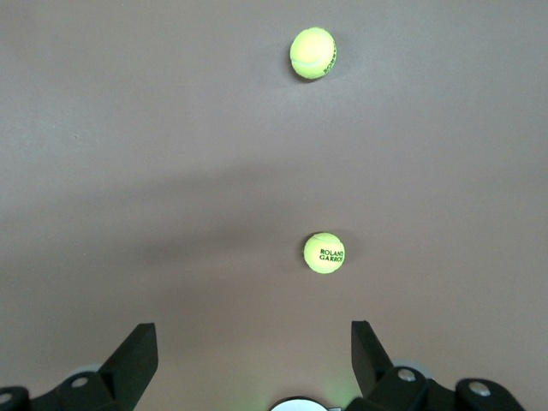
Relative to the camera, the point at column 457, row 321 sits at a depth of 635 millimetres.
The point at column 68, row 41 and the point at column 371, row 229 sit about 577 millimetres from each other.
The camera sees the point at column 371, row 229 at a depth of 587 millimetres.
